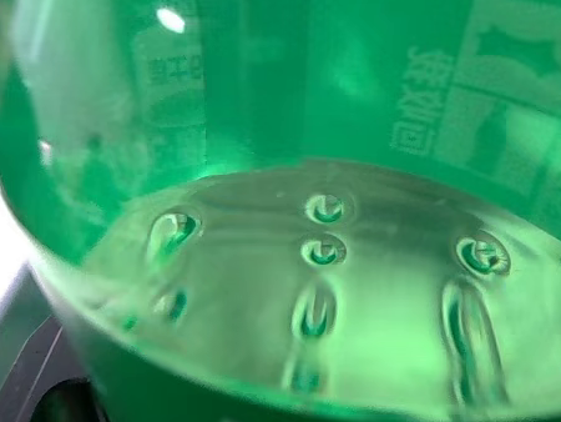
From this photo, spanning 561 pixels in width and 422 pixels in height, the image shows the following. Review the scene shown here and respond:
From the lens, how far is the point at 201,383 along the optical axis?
0.045m

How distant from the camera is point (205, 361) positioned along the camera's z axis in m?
0.088

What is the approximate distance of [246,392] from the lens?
0.146ft

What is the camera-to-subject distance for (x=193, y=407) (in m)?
0.049
